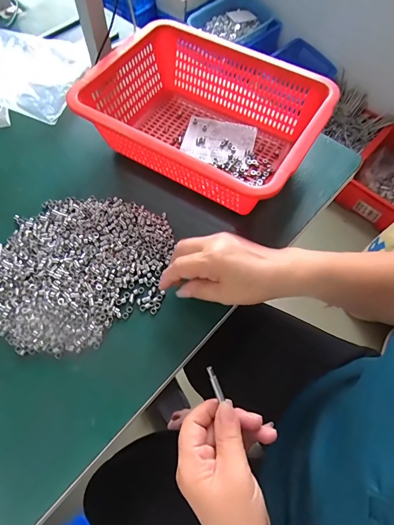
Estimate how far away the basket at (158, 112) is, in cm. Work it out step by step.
Opposite edges: (100, 61), (302, 161)
True size ≈ 32.1 cm
Apparent size = √((302 - 100)² + (161 - 61)²) = 225 px
Focal length ≈ 330 px
Distance = focal length × true size / apparent size = 330 × 32.1 / 225 = 47.1 cm
